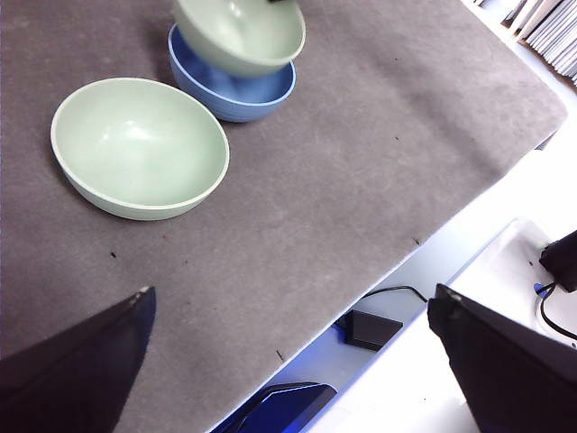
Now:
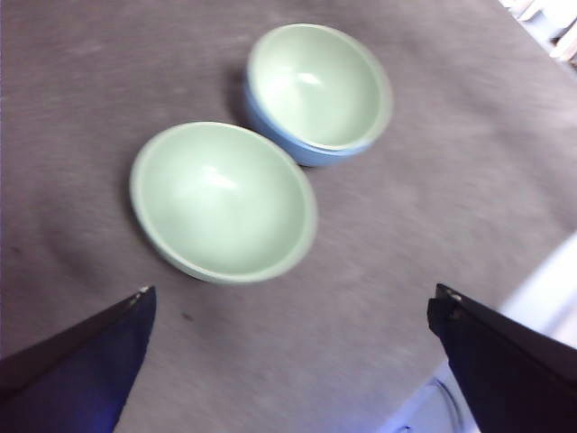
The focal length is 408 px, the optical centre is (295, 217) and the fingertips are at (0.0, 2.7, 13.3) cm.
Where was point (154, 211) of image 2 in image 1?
[76, 159]
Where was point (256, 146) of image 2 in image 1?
[174, 98]
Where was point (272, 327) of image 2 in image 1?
[198, 261]
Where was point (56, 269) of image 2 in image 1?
out of view
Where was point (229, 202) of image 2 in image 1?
[150, 151]
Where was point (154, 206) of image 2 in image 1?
[76, 155]
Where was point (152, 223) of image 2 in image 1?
[73, 170]
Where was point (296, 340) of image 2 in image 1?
[221, 271]
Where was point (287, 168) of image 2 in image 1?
[206, 117]
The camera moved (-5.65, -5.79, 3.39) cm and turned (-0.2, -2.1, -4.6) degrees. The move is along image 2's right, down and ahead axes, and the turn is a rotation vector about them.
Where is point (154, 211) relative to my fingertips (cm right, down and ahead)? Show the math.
Same point in image 1: (76, 159)
Lens distortion: small
Without the rotation = (76, 159) rotated by (0.2, 2.1, 4.6) degrees = (100, 142)
Disparity in y = 142 - 211 = -69 px
Pixels from centre = 142 - 217 = -75 px
Depth = (focal length · move down - pixels from centre · move ahead) / disparity = (408 · (-5.79) - (-75) · 3.39) / (-69) = (-2362.32 - (-254.25)) / (-69) = -2108.07 / (-69) = 30.6 cm
Right of the camera = (x - centre x) · depth / focal length = (154 - 295) · 30.6 / 408 = -10.6 cm
Down from the camera = (y - centre y) · depth / focal length = (211 - 217) · 30.6 / 408 = -0.5 cm
From the fingertips = (right, down, depth) - fingertips = (-10.6, -0.5, 30.6) - (0.0, 2.7, 13.3) = (-10.6, -3.2, 17.3) cm
Between the fingers? no
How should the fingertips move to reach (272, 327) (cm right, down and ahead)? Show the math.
Same point in image 1: (198, 261)
Lens distortion: small
Without the rotation = (198, 261) rotated by (0.2, 2.1, 4.6) degrees = (211, 252)
Disparity in y = 252 - 327 = -75 px
Pixels from centre = 252 - 217 = 35 px
Depth = (focal length · move down - pixels from centre · move ahead) / disparity = (408 · (-5.79) - 35 · 3.39) / (-75) = (-2362.32 - 118.65) / (-75) = -2480.97 / (-75) = 33.1 cm
Right of the camera = (x - centre x) · depth / focal length = (272 - 295) · 33.1 / 408 = -1.9 cm
Down from the camera = (y - centre y) · depth / focal length = (327 - 217) · 33.1 / 408 = 8.9 cm
From the fingertips = (right, down, depth) - fingertips = (-1.9, 8.9, 33.1) - (0.0, 2.7, 13.3) = (-1.9, 6.2, 19.8) cm
Between the fingers? no
